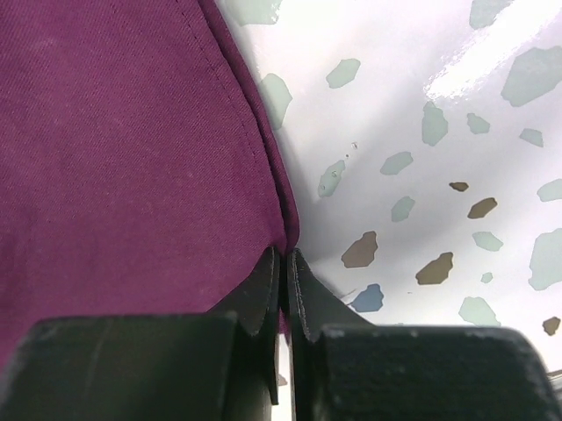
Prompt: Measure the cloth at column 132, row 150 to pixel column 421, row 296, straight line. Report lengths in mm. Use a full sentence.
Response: A straight line from the cloth at column 132, row 150 to pixel column 421, row 296 would be 133 mm long.

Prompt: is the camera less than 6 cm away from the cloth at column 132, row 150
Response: no

